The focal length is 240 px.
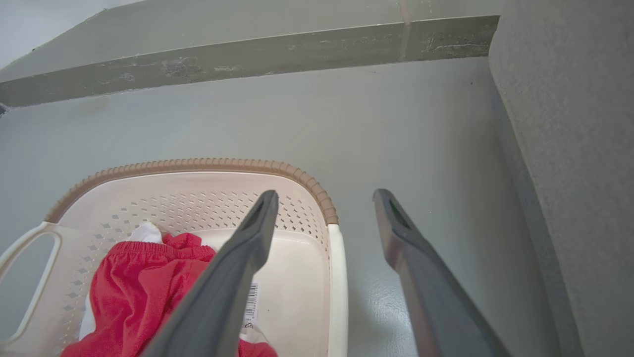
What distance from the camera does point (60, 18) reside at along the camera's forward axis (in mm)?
558

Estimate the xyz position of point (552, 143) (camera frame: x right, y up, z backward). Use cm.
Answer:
(19.3, 2.8, -19.2)

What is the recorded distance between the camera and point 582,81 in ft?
0.525

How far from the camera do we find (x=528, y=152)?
222mm

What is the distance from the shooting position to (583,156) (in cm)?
16.3

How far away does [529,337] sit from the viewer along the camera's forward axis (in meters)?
0.223

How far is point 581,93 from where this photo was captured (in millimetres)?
162

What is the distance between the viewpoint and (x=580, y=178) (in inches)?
6.51

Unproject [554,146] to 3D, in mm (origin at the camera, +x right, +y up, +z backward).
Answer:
(193, 25, -190)

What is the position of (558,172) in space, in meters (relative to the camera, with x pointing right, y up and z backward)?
(0.194, 0.004, -0.186)

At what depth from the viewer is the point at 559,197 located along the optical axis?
18.5cm

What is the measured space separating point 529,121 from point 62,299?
486 mm

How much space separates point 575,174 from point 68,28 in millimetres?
1001

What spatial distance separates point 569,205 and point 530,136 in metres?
0.073

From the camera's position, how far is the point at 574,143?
17.1cm
